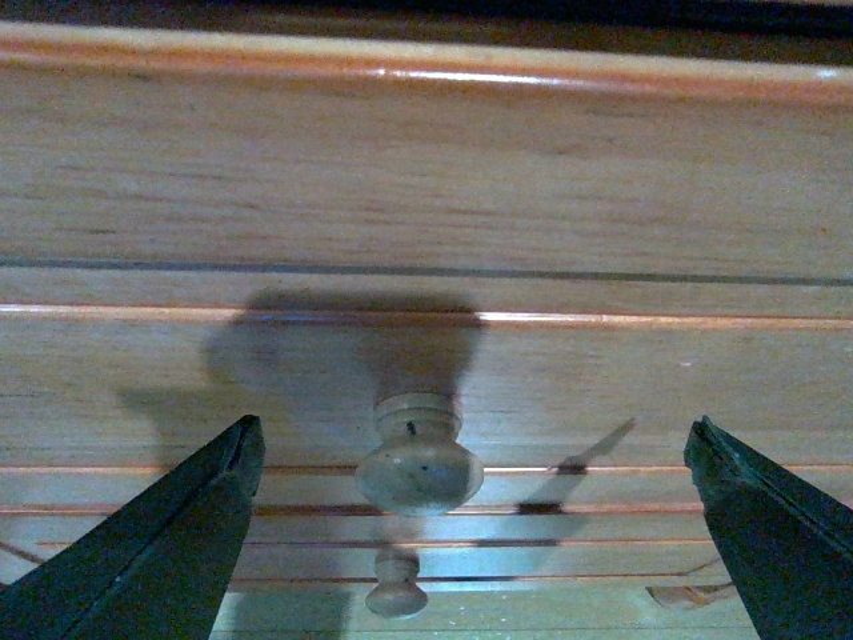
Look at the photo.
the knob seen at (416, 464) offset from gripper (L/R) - 1.1 cm to the left
